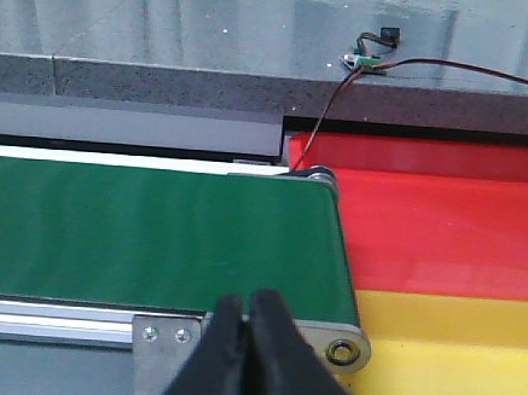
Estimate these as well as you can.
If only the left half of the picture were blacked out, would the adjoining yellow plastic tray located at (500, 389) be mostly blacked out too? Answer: No
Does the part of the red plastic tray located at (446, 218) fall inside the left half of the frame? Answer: No
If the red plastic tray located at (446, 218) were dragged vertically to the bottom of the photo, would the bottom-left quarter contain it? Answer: No
